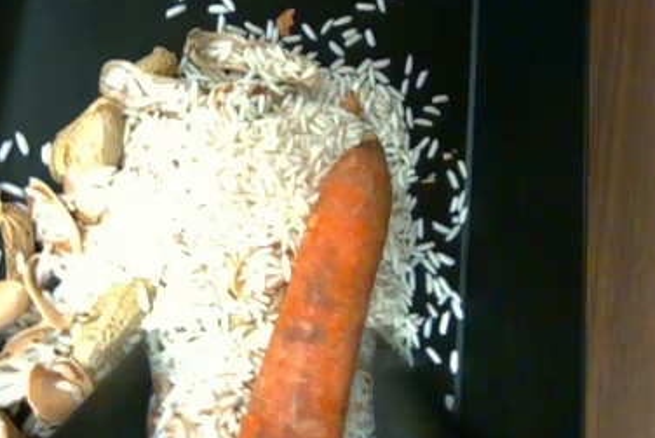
If the beige rice-and-nut scraps at 180,210 tows the orange carrot at 321,302 behind it, which way is the pair heading in the image, right or left?
left
Suppose you stand behind the camera facing the same way. Which shoulder, right or left, is the small black container at 526,103 farther from?
left
If you had to point to where the beige rice-and-nut scraps at 180,210 isn't, would you point right or left of centre?
right
If y coordinates were measured upward from the bottom edge of the photo, which of the orange carrot at 321,302 or the beige rice-and-nut scraps at 180,210 would have the larger y?
the beige rice-and-nut scraps
